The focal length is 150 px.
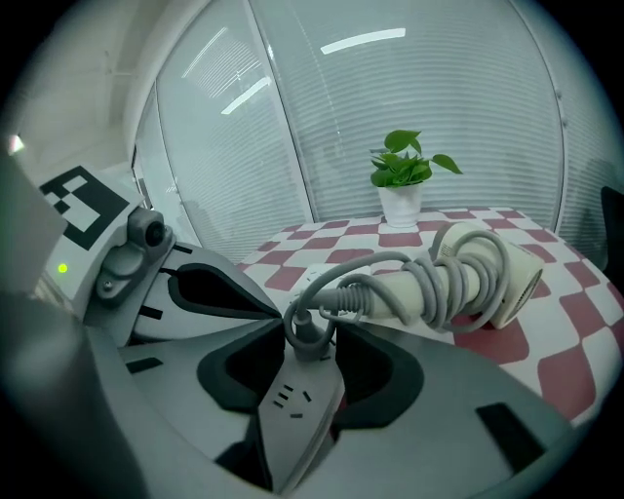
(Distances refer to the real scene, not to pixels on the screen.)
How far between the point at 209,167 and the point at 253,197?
1.180ft

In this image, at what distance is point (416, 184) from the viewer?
25.0cm

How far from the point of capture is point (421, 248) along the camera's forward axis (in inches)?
8.83

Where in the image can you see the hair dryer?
(512, 277)

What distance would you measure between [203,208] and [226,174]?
37.5 centimetres

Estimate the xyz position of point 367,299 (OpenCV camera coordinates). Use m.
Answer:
(0.035, 0.034, 0.088)

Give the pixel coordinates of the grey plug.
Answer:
(304,335)

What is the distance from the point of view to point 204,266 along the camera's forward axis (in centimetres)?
10.5

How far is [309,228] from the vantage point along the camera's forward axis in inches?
19.03

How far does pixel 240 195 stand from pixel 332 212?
0.482 meters

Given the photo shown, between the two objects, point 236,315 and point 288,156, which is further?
point 288,156

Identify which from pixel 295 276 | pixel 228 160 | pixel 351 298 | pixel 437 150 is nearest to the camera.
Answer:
pixel 351 298

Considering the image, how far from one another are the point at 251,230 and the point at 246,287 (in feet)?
2.381

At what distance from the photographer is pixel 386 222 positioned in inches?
14.35

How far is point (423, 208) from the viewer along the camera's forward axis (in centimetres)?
40.1

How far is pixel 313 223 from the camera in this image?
526 mm

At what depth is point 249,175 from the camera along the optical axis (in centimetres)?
61.3

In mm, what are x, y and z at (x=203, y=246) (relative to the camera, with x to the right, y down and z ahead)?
(-921, -2, 1078)

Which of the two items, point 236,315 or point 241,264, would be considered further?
point 241,264
